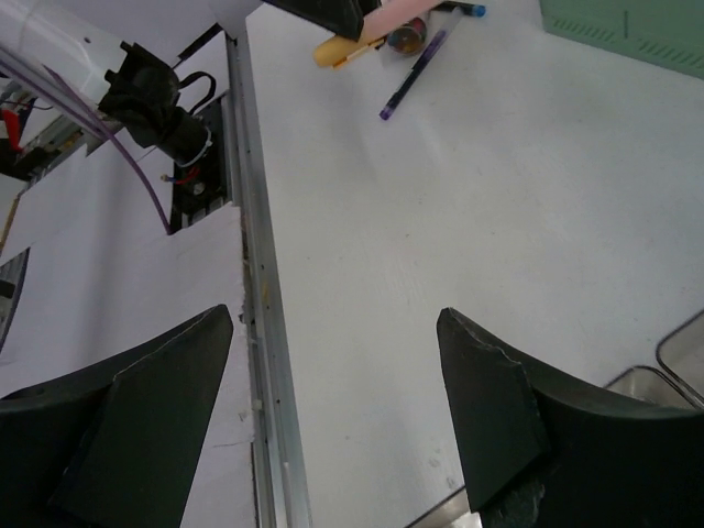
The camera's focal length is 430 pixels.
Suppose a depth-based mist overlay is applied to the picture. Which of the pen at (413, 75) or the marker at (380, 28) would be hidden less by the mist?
the marker
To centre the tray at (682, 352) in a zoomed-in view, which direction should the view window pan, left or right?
right
